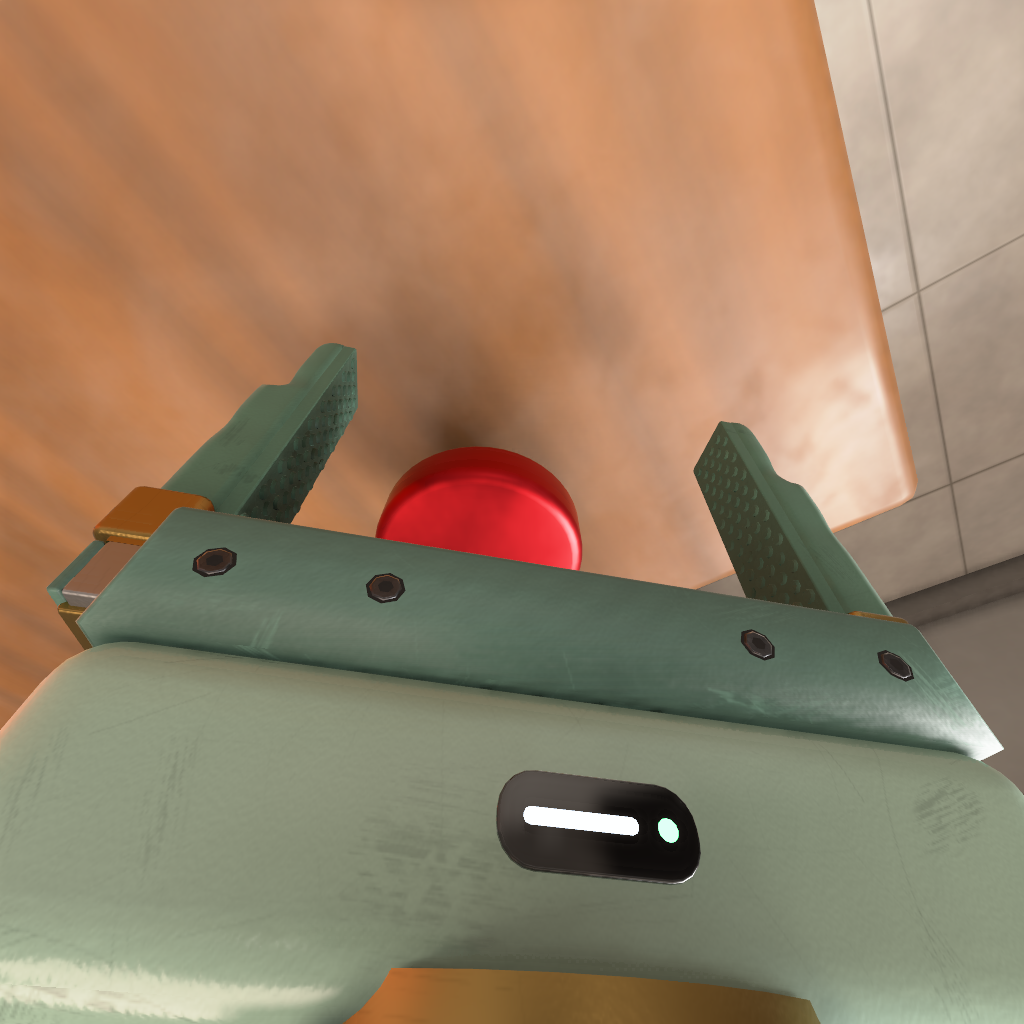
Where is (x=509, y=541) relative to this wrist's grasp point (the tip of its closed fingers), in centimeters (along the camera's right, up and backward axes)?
(-0.9, -4.0, -0.4)

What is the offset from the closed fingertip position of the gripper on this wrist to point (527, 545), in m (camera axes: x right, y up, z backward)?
(-0.003, -0.042, -0.005)

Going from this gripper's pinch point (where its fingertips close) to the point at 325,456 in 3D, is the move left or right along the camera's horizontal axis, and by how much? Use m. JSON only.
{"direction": "left", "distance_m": 0.057}

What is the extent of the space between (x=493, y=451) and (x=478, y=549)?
3.2 cm

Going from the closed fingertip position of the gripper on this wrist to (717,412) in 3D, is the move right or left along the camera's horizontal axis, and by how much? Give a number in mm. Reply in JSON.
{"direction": "right", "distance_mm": 76}

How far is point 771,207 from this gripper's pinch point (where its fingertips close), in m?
0.102

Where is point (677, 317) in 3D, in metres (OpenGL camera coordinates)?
(0.061, 0.071, -0.175)

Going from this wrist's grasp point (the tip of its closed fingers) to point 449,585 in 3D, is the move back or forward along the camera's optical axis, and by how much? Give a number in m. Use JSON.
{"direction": "back", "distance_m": 0.087}

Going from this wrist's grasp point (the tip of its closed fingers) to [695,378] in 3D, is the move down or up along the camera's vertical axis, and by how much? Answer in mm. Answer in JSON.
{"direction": "up", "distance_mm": 22}

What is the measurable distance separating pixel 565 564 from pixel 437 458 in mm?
54

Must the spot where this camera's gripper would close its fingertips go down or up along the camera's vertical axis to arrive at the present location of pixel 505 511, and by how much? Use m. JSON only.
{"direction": "down", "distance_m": 0.031}

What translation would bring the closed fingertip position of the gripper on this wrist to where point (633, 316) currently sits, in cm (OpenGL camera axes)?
(3.6, 4.1, -2.6)

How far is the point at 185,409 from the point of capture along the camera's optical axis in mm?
199

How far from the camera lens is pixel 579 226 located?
0.159m

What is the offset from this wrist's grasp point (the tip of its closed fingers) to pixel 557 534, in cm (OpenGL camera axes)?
(0.6, -3.8, -0.2)

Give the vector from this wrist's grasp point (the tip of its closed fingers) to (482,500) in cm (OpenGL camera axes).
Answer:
(-1.7, -2.7, 0.5)

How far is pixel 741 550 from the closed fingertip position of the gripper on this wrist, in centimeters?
7.0

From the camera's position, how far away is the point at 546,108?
0.142 meters

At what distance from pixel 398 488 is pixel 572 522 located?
0.184 ft

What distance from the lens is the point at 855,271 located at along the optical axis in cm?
16.6
